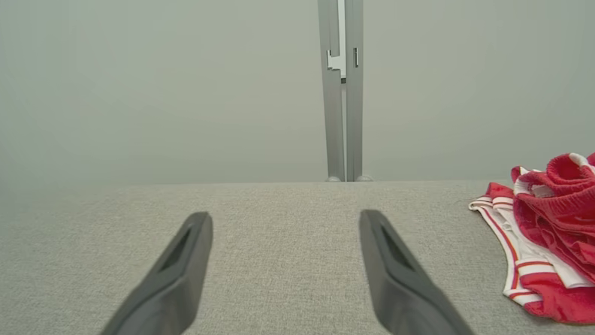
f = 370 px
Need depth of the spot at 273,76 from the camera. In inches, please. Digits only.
29.9
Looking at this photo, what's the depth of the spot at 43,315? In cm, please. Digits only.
29.9
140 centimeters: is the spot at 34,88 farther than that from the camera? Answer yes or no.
No
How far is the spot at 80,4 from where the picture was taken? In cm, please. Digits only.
74.9
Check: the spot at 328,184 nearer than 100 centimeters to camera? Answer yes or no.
Yes
